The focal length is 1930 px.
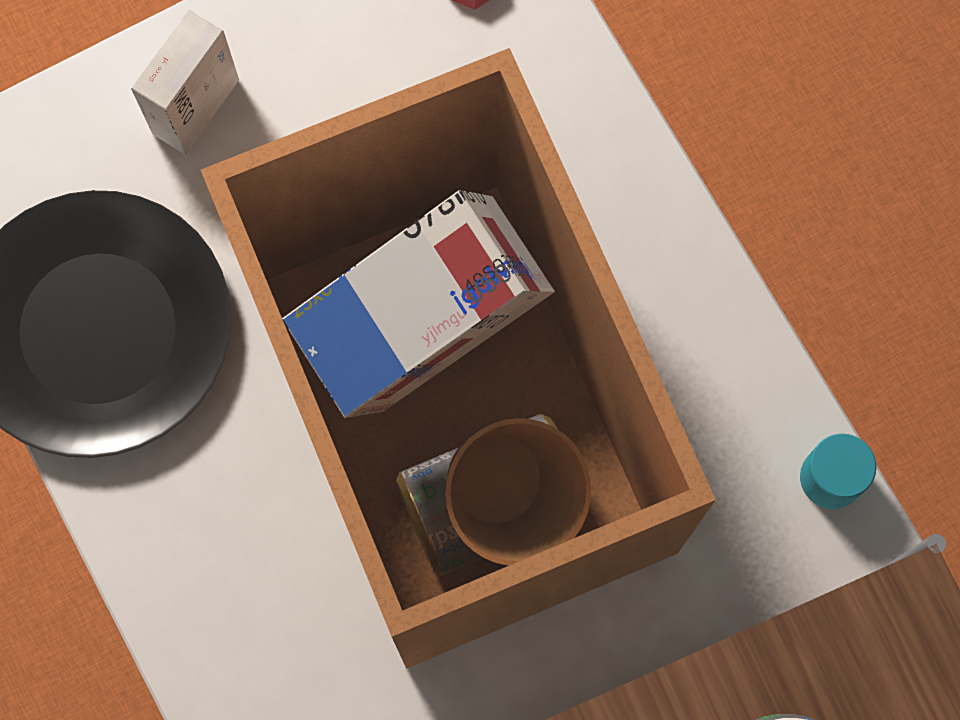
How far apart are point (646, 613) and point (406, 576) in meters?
0.164

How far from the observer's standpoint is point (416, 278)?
1.103m

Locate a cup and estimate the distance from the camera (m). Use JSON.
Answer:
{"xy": [517, 490], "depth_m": 1.244}

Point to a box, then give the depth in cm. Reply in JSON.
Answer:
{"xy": [417, 304], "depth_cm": 110.3}

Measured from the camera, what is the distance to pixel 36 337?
1.348 m

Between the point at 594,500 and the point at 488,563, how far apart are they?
0.084m

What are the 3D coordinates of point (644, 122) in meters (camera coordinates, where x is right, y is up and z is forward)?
(0.118, 0.171, 1.390)

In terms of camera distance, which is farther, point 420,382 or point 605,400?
point 605,400

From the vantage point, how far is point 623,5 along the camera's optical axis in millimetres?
2341

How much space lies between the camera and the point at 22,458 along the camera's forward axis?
221.0 cm

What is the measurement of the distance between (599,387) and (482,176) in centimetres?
17.5

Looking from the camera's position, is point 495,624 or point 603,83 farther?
point 603,83

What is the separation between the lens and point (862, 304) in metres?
2.252

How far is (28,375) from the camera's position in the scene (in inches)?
52.75

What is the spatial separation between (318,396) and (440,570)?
161mm

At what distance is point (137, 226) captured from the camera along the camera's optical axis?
1.357 meters

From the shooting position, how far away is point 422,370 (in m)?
1.128

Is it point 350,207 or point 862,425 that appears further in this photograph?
point 862,425

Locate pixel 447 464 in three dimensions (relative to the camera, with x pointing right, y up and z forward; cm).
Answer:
(-2.1, -6.8, 126.2)
